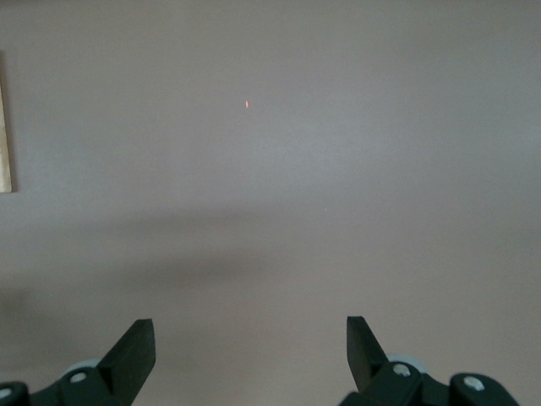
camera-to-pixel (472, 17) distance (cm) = 56
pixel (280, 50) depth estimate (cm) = 56
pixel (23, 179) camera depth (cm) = 57
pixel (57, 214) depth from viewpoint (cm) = 57
